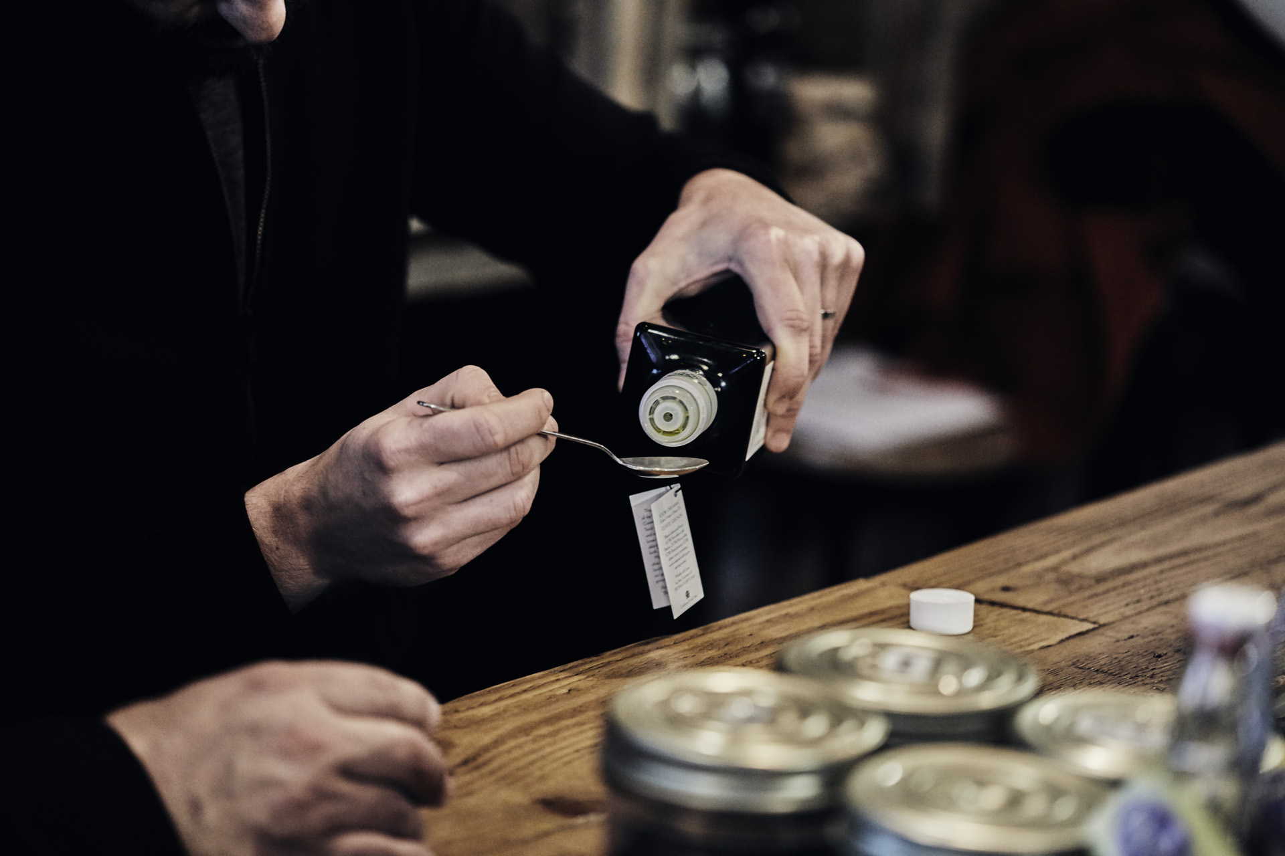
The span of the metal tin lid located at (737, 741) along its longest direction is 10.7 centimetres.
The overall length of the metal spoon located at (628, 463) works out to 16.4 centimetres.
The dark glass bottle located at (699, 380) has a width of 7.7 centimetres.
